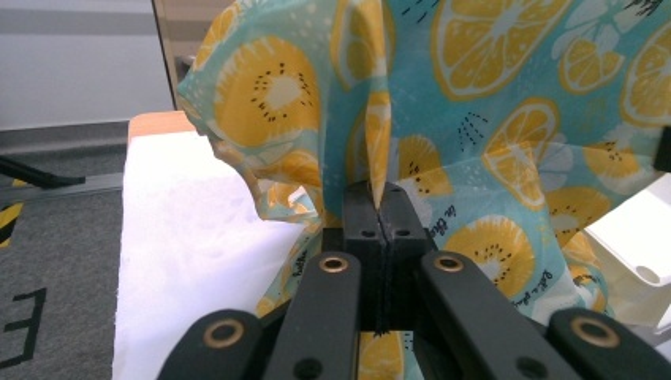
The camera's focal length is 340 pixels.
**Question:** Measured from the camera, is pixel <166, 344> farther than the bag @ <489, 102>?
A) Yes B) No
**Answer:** A)

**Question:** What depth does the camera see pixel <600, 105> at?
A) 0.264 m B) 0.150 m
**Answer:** B)

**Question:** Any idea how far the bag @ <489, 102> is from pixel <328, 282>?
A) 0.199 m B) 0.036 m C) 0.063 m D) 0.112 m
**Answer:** D)

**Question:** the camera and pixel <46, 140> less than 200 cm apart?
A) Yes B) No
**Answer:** A)

